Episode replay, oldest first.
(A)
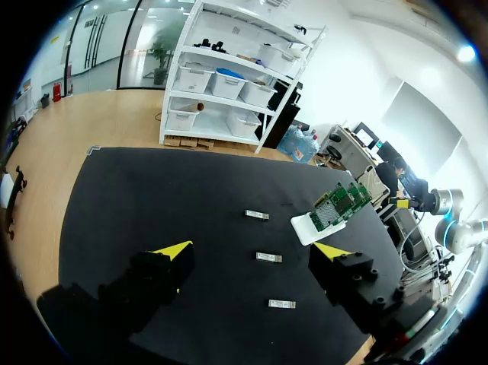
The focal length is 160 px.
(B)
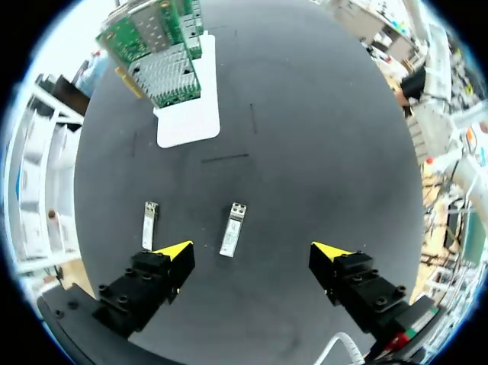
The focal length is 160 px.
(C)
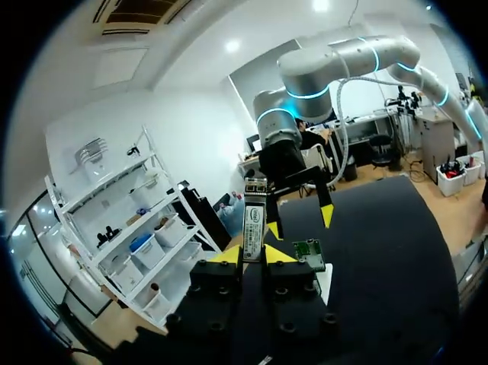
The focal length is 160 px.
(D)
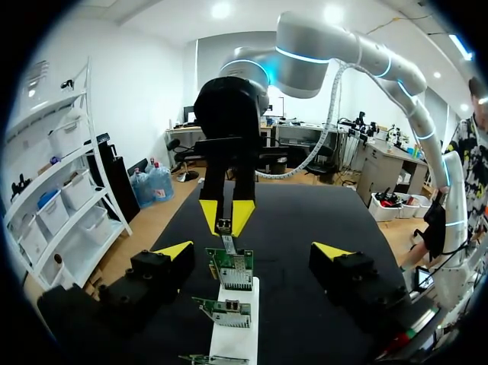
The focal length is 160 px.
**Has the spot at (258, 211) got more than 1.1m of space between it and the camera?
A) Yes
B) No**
B

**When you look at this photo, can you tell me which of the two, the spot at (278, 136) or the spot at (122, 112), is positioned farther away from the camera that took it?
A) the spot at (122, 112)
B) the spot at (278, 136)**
B

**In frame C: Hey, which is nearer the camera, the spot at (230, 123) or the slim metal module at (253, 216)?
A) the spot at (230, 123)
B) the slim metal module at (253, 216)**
B

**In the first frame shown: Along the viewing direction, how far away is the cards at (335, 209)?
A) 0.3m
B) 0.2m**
A

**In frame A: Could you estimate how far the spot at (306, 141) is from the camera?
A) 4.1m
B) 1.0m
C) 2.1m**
C

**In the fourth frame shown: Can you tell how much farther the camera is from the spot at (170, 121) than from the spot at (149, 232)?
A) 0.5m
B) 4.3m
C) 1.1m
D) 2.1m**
C

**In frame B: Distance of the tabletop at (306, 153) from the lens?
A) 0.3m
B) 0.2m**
B

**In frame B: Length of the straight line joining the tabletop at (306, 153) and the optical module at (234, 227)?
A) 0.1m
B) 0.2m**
A

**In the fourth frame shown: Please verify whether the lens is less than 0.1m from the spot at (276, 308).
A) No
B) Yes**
A

